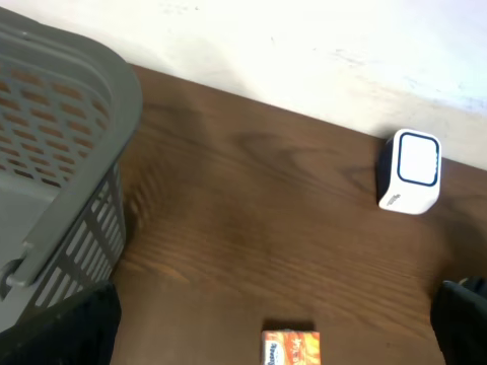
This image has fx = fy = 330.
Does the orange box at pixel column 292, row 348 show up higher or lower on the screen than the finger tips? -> Lower
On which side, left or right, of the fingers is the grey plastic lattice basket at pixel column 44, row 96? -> left
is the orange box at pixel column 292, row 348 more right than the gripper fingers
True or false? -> True
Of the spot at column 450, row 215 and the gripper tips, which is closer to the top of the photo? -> The spot at column 450, row 215
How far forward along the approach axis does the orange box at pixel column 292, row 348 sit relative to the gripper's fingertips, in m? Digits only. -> 0.202
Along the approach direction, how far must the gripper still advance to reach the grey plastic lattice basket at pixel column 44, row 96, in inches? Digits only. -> 8.9
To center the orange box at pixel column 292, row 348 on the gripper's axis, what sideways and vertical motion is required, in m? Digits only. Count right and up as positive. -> [0.024, -0.287]
